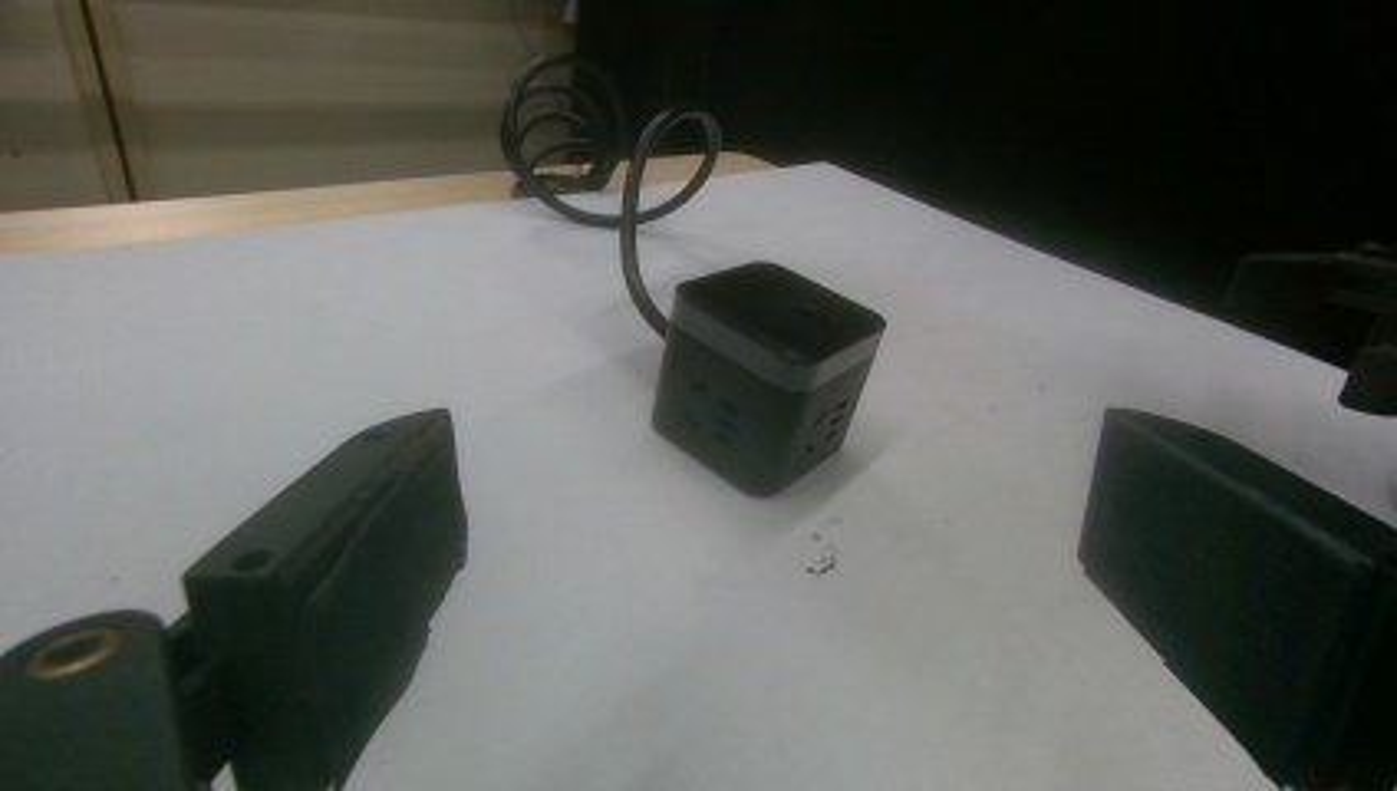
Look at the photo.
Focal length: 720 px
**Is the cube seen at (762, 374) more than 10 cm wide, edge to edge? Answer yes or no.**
no

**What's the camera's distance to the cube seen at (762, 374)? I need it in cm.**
22.5 cm

